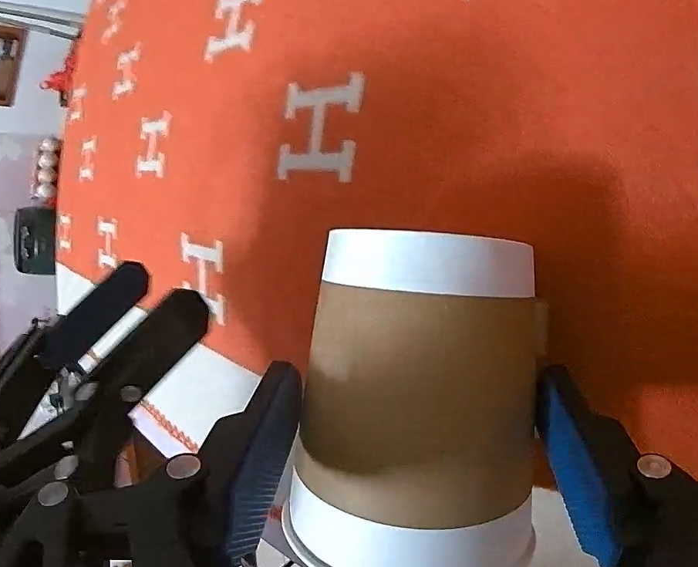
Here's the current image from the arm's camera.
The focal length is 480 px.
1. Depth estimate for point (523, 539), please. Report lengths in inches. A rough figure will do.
4 inches.
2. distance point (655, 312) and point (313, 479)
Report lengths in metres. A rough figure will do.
0.10 metres.
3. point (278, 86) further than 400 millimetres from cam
No.
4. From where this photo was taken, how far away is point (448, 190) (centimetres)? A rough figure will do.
16 centimetres.
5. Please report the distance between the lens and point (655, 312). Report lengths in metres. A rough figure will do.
0.11 metres.
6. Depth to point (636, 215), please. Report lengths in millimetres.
117 millimetres.
